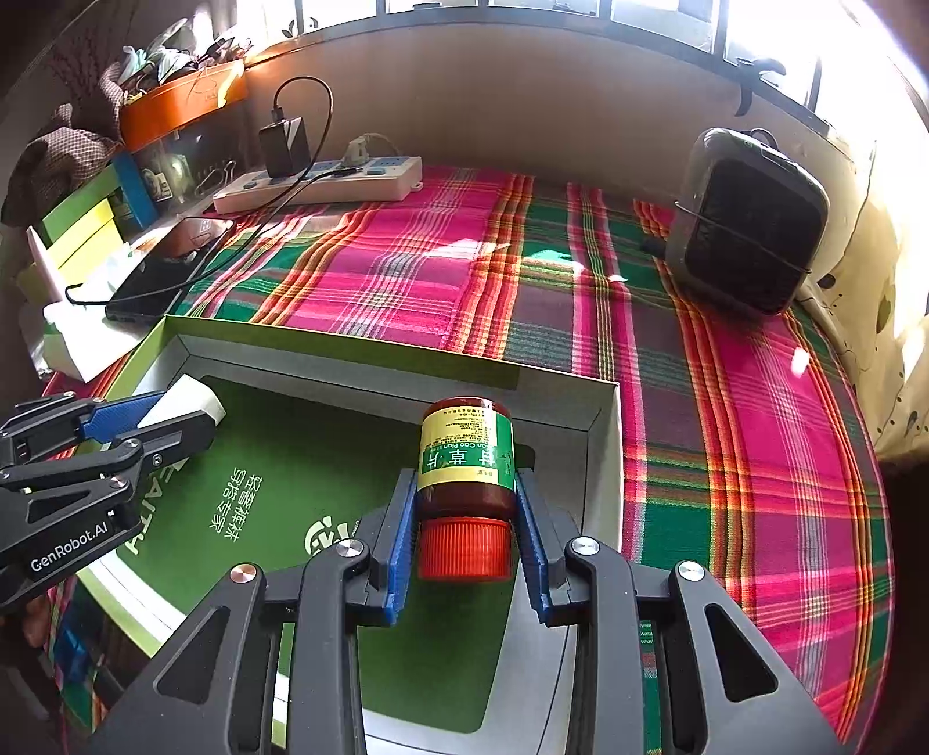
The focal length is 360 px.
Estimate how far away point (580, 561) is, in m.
0.071
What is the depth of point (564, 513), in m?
0.092
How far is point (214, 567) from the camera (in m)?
0.109
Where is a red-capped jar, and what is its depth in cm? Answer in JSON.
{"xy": [465, 475], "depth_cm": 9.9}
